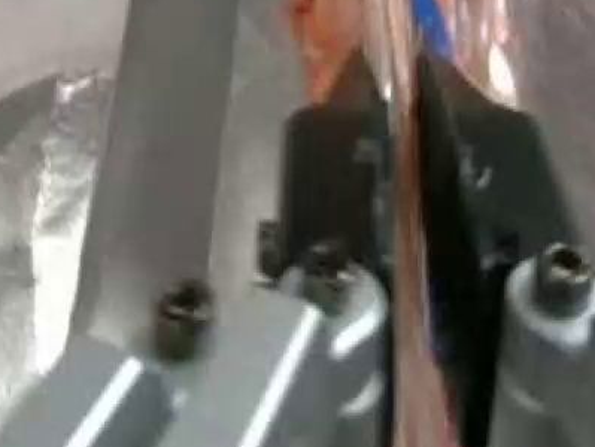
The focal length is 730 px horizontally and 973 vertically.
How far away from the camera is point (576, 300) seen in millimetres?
90

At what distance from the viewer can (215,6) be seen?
0.31m

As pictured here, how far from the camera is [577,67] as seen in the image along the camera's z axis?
293 millimetres

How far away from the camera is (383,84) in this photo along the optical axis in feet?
0.42

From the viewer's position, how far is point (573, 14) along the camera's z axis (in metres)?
0.29

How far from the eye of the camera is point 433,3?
148 millimetres

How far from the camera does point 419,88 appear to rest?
0.438ft

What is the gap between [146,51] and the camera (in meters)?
0.27
